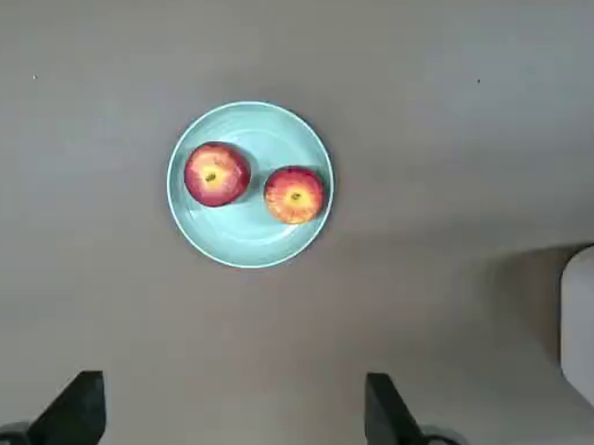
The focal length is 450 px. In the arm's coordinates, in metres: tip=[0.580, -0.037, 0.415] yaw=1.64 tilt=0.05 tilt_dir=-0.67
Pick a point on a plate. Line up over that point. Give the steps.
Plate: pixel (237, 235)
Where the gripper would land: (270, 222)
Error right in the picture ~ -0.042 m
Error up in the picture ~ -0.016 m
Picture right, in the arm's axes = (cos(yaw), sin(yaw)) = (cos(1.64), sin(1.64)) = (-0.069, 0.998)
Picture up, in the arm's axes = (-sin(yaw), cos(yaw)) = (-0.998, -0.069)
Move = error right * picture right + error up * picture up = -0.042 * (-0.069, 0.998) + (-0.016) * (-0.998, -0.069) = (0.019, -0.041) m
New position = tip + move = (0.580, -0.037) + (0.019, -0.041) = (0.599, -0.078) m
Distance to move = sqrt(0.019**2 + (-0.041)**2) = 0.045 m
Lined up already (within 0.02 m)? 0.045 >= 0.02, so no
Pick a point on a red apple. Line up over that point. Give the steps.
Red apple: pixel (216, 171)
Where the gripper would land: (270, 222)
Error right in the picture ~ -0.057 m
Error up in the picture ~ 0.064 m
Picture right, in the arm's axes = (cos(yaw), sin(yaw)) = (cos(1.64), sin(1.64)) = (-0.069, 0.998)
Picture up, in the arm's axes = (-sin(yaw), cos(yaw)) = (-0.998, -0.069)
Move = error right * picture right + error up * picture up = -0.057 * (-0.069, 0.998) + 0.064 * (-0.998, -0.069) = (-0.060, -0.061) m
New position = tip + move = (0.580, -0.037) + (-0.060, -0.061) = (0.520, -0.098) m
Distance to move = sqrt((-0.060)**2 + (-0.061)**2) = 0.086 m
Lined up already (within 0.02 m)? 0.086 >= 0.02, so no
